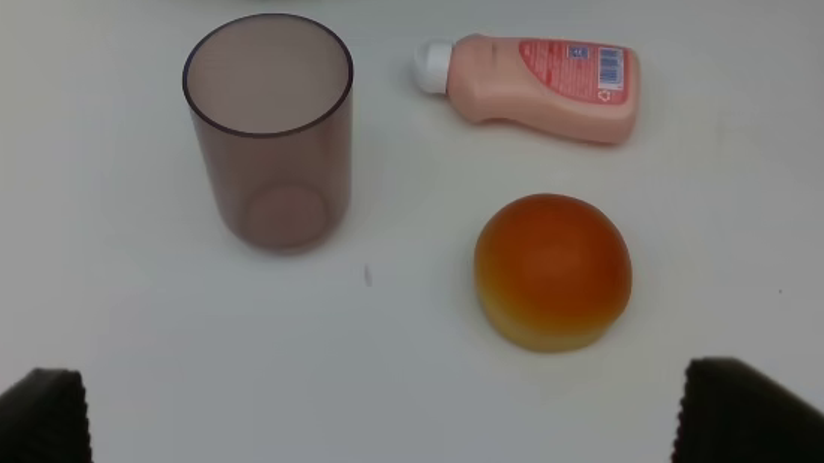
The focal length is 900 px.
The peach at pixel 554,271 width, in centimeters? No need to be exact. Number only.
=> 7
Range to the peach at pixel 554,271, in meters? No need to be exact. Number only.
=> 0.37
